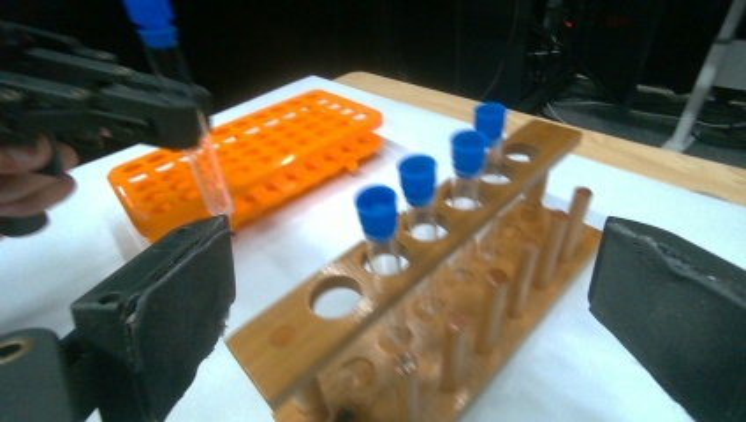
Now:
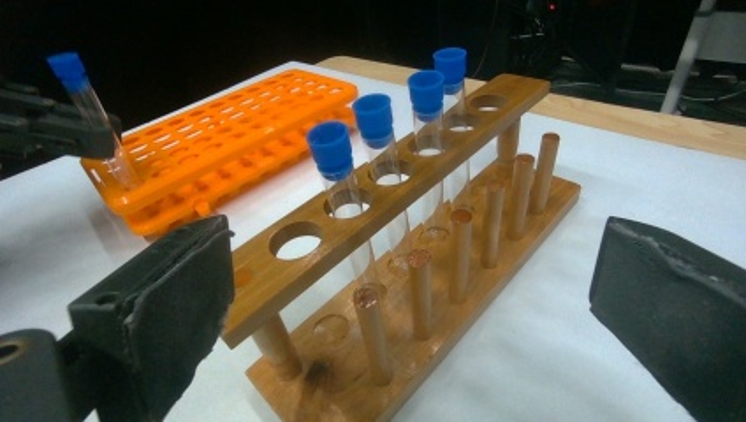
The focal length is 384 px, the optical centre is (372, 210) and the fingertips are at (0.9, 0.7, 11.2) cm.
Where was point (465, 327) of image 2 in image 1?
[490, 379]
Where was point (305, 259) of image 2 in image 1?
[345, 319]
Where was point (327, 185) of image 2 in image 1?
[368, 240]
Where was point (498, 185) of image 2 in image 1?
[533, 244]
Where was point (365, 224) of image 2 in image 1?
[404, 284]
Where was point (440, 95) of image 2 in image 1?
[481, 157]
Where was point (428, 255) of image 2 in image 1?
[460, 312]
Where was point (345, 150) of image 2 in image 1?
[392, 218]
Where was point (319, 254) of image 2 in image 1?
[359, 314]
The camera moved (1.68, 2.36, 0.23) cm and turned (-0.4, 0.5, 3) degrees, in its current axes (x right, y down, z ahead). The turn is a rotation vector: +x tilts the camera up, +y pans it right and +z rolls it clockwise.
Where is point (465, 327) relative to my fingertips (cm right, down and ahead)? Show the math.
In image 1: (490, 379)
Lens distortion: small
Corrected for the turn = (490, 379) rotated by (0.4, -0.5, -3) degrees = (495, 369)
Shift in y = 369 − 327 = 42 px
Pixels from centre = 369 − 210 = 159 px
Depth = (focal length × move down − pixels from centre × move ahead) ÷ shift = (384 × 2.36 − 159 × 0.23) ÷ 42 = (906.24 − 36.57) ÷ 42 = 869.67 ÷ 42 = 20.7 cm
Right of the camera = (x − centre x) × depth ÷ focal length = (465 − 372) × 20.7 ÷ 384 = 5.0 cm
Down from the camera = (y − centre y) × depth ÷ focal length = (327 − 210) × 20.7 ÷ 384 = 6.3 cm
Offset = (right, down, depth) − fingertips = (5.0, 6.3, 20.7) − (0.9, 0.7, 11.2) = (4.1, 5.6, 9.5) cm
Between the fingers? no
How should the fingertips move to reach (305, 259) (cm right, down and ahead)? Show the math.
In image 1: (345, 319)
Lens distortion: small
Corrected for the turn = (345, 319) rotated by (0.4, -0.5, -3) degrees = (347, 318)
Shift in y = 318 − 259 = 59 px
Pixels from centre = 318 − 210 = 108 px
Depth = (focal length × move down − pixels from centre × move ahead) ÷ shift = (384 × 2.36 − 108 × 0.23) ÷ 59 = (906.24 − 24.84) ÷ 59 = 881.4 ÷ 59 = 14.9 cm
Right of the camera = (x − centre x) × depth ÷ focal length = (305 − 372) × 14.9 ÷ 384 = -2.6 cm
Down from the camera = (y − centre y) × depth ÷ focal length = (259 − 210) × 14.9 ÷ 384 = 1.9 cm
Offset = (right, down, depth) − fingertips = (-2.6, 1.9, 14.9) − (0.9, 0.7, 11.2) = (-3.5, 1.2, 3.7) cm
Between the fingers? no
